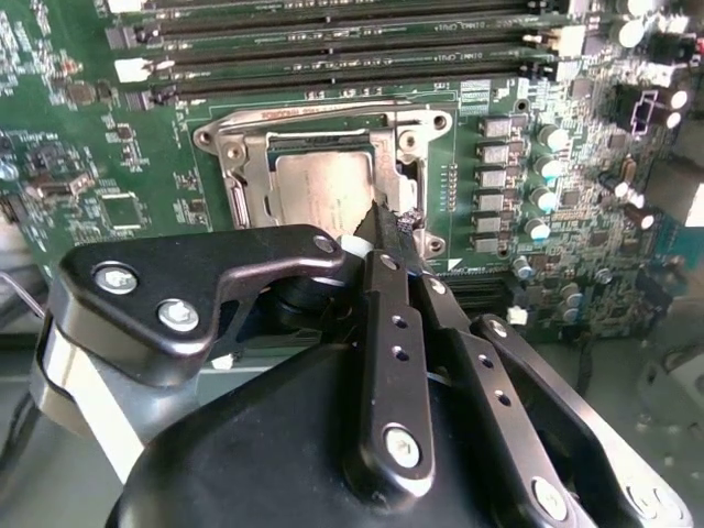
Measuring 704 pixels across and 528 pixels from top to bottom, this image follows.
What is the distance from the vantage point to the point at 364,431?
63mm

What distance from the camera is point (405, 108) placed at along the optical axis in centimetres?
16.8

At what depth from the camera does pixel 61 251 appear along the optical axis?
8.03 inches

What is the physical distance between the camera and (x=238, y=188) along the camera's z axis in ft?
0.59

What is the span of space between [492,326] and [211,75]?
0.13 metres

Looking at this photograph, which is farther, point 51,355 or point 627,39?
point 627,39

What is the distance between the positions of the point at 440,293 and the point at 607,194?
0.376 feet

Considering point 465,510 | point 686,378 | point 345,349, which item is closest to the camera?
point 465,510

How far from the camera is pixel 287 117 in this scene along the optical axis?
0.16 metres

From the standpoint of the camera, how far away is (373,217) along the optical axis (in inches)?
6.01

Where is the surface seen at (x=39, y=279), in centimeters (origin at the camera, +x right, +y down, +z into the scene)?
(-16.6, 1.0, 23.0)

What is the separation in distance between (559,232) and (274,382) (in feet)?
0.55

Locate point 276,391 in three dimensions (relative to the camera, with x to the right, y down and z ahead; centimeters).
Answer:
(-1.2, 2.1, 7.1)

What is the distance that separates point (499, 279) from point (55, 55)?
0.674ft

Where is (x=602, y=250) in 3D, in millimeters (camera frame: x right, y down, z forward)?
(117, -5, 202)

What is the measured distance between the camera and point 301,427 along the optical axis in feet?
0.22

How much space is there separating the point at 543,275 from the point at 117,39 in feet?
0.65

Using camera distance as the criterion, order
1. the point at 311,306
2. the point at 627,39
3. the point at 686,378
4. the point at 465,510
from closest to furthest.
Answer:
the point at 465,510, the point at 311,306, the point at 627,39, the point at 686,378

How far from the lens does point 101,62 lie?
0.528 feet

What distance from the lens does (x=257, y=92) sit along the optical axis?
0.16m

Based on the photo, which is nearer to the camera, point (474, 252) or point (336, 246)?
point (336, 246)

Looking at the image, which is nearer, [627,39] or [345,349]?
[345,349]

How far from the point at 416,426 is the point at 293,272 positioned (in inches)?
1.84
